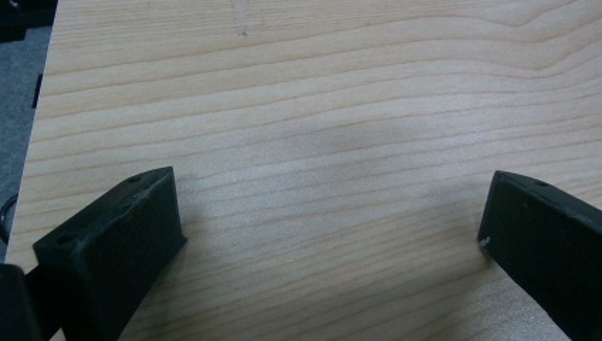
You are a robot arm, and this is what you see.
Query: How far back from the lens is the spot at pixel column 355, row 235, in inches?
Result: Approximately 4.7 in.
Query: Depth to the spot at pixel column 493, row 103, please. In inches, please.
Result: 5.8 in.
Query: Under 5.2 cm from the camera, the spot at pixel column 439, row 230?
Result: No
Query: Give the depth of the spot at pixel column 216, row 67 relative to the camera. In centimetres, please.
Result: Looks like 15.0 cm.
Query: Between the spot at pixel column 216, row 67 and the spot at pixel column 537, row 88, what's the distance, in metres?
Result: It comes to 0.160 m.
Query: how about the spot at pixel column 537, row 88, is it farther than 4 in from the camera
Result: Yes
